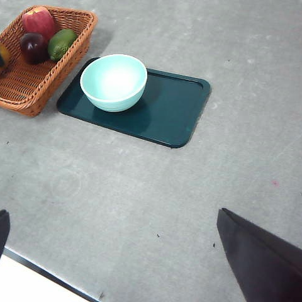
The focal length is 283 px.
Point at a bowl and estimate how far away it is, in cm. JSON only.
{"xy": [113, 82], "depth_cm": 54.7}
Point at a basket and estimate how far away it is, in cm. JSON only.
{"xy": [26, 82], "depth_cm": 60.7}
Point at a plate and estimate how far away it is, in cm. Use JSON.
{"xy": [170, 107], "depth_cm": 51.9}
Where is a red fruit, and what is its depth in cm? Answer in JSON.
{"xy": [38, 20], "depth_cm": 61.5}
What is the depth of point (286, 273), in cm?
8.0
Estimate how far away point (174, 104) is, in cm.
52.2
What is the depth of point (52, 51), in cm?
58.6
